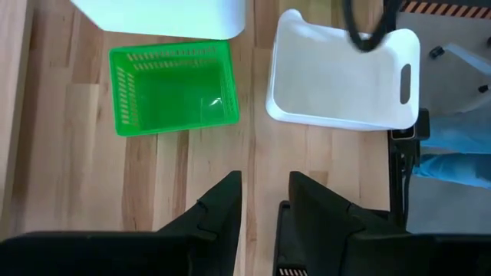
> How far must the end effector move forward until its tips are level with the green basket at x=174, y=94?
Roughly 272 mm.
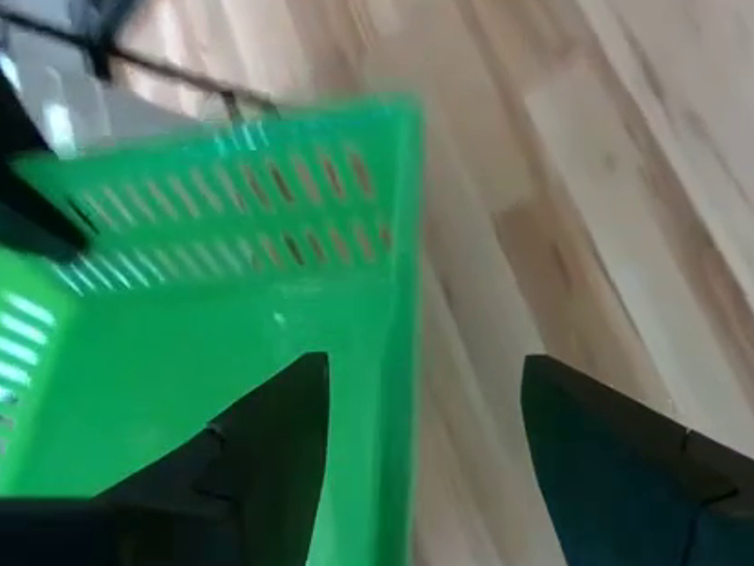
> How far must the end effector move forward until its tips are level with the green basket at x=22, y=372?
Roughly 107 mm.
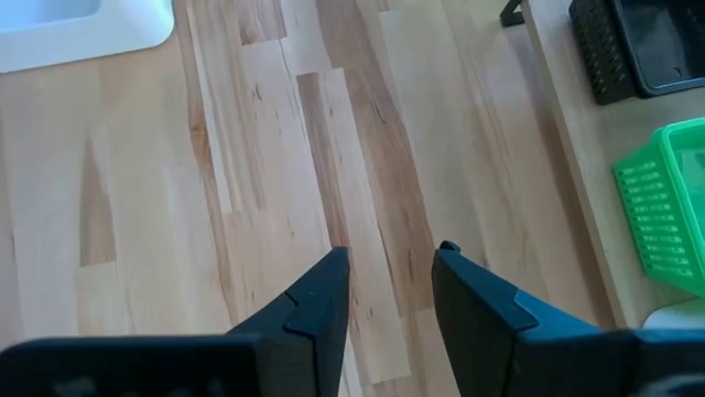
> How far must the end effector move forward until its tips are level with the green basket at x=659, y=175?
Roughly 129 mm.
